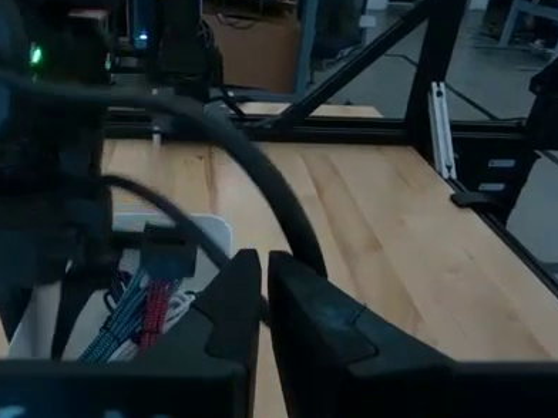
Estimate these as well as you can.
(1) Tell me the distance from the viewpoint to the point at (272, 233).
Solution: 0.52 m
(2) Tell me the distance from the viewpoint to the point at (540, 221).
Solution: 2.34 m
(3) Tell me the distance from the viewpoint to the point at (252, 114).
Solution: 0.78 m
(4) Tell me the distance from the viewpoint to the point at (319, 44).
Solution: 2.74 m
